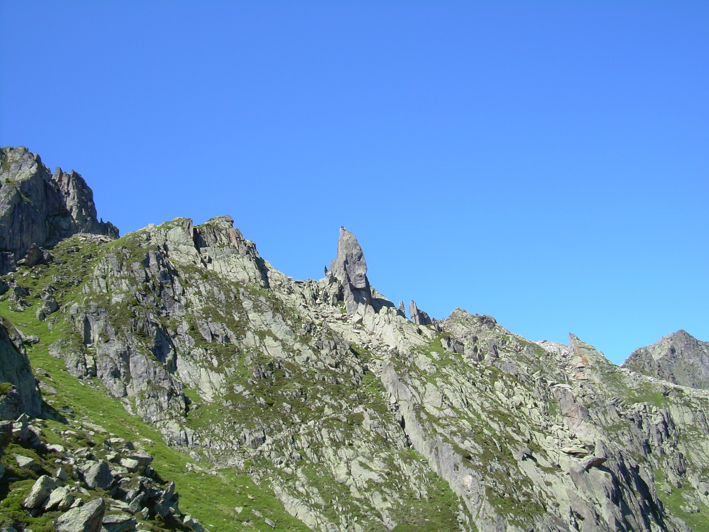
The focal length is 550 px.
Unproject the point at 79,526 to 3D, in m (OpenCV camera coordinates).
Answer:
(-20.69, 19.59, 41.09)

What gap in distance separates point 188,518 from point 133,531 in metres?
15.7

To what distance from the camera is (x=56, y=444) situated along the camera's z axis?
5619 cm

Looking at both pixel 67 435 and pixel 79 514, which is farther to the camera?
pixel 67 435

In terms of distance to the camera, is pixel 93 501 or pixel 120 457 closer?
pixel 93 501

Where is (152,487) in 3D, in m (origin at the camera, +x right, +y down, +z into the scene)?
(-21.36, 23.41, 57.81)

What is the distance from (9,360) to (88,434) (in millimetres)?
15047

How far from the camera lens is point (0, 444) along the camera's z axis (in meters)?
46.1

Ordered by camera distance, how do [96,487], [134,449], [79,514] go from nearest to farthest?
[79,514]
[96,487]
[134,449]

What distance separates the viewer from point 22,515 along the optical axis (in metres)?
40.9

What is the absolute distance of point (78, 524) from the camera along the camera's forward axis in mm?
41250

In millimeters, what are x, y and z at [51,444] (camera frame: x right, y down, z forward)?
(-30746, 18068, 55406)

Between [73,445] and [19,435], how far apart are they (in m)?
12.9

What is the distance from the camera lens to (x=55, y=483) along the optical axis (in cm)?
4481

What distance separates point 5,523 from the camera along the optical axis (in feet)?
130

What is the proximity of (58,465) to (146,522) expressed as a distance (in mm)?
9913

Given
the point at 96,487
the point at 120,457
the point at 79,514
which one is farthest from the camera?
the point at 120,457

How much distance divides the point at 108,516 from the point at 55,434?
23.9 metres

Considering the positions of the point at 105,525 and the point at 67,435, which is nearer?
the point at 105,525

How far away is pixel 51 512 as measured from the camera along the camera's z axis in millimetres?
42188

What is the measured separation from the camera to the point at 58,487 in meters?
44.3

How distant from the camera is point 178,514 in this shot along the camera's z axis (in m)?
60.8

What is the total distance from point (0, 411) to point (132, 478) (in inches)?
556
